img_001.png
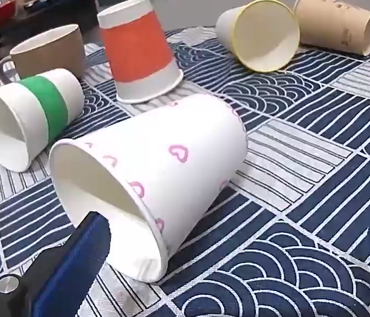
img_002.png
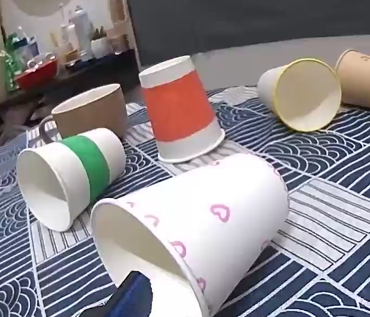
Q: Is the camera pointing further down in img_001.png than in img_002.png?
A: Yes
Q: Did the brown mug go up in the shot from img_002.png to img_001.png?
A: Yes
